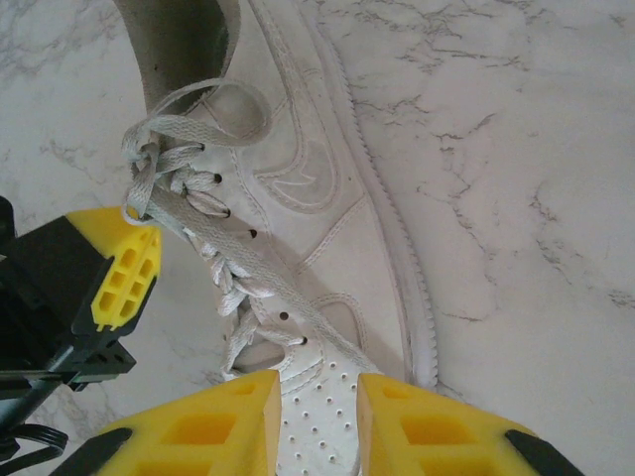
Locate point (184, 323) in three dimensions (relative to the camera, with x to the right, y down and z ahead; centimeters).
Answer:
(-9.9, 6.1, 29.0)

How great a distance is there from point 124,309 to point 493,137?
0.210 m

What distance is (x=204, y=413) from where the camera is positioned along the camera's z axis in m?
0.072

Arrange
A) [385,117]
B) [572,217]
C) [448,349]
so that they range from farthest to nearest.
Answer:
[385,117]
[448,349]
[572,217]

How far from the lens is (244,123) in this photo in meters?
0.155

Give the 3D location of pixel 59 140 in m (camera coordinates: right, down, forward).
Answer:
(-0.253, -0.099, 0.380)

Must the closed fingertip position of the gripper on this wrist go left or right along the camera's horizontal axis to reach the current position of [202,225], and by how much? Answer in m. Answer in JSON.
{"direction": "left", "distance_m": 0.045}

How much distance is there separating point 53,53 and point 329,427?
443 millimetres

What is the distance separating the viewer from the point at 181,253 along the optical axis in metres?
0.294

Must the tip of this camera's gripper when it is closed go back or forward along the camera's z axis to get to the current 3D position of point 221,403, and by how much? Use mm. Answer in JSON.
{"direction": "back", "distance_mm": 19}

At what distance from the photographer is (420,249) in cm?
20.7

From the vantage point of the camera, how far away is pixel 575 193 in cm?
17.4

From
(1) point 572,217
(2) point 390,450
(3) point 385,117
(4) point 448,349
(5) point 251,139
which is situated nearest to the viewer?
(2) point 390,450

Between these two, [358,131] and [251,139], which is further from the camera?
[358,131]

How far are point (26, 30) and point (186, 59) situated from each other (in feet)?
1.174

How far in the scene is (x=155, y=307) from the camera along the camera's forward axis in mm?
306

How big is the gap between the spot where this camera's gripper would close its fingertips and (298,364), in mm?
75

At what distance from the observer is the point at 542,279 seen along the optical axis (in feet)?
0.588

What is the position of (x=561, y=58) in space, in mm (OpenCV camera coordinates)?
(112, -84, 178)

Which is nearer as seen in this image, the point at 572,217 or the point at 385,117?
the point at 572,217

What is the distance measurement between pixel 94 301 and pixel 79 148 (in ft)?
0.806

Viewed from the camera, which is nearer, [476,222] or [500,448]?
[500,448]

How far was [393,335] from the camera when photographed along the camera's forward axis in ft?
0.583

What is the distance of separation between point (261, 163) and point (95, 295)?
0.100 meters

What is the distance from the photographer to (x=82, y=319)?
177 mm

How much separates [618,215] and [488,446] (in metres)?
0.154

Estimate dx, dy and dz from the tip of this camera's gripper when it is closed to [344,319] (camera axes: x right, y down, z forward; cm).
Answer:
(1.1, -0.1, 7.9)
